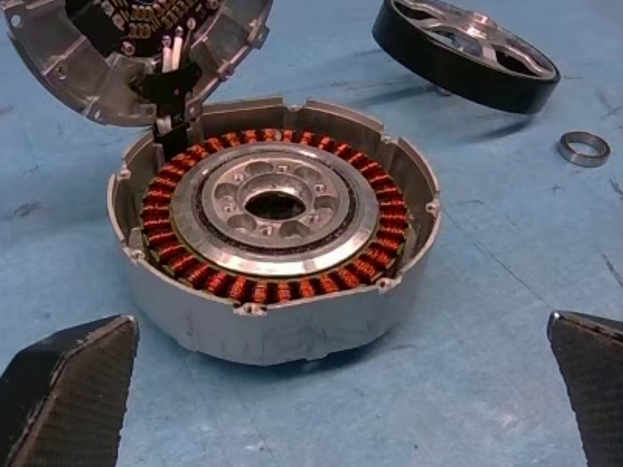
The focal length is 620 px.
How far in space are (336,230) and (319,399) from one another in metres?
0.047

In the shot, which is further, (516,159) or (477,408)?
(516,159)

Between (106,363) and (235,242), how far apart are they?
0.078m

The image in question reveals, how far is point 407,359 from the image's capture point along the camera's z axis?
0.573 feet

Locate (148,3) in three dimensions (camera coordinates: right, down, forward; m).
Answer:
(-0.046, -0.065, 0.175)

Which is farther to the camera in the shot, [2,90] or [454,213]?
[2,90]

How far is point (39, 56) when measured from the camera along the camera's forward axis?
15.5 centimetres

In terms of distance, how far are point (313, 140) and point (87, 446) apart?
140mm

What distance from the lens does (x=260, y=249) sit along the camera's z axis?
164mm

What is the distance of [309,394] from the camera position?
0.536ft

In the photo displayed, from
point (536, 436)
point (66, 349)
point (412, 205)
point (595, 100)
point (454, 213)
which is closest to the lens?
point (66, 349)

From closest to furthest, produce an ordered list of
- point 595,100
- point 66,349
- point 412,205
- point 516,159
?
1. point 66,349
2. point 412,205
3. point 516,159
4. point 595,100

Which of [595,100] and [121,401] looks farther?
[595,100]

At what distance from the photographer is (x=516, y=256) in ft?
0.685

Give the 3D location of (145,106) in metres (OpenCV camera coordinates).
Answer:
(-0.050, -0.038, 0.186)

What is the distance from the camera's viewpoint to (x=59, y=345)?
0.269 feet

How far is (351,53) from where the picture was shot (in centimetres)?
30.9

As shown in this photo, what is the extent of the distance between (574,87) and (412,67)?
9.6cm

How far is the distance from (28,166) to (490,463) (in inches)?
7.38

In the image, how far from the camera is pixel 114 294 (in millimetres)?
184

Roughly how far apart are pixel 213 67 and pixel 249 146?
0.028 metres

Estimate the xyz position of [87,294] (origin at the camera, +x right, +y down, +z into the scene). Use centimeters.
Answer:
(-6.8, 1.8, 18.3)

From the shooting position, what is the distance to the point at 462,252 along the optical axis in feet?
0.685
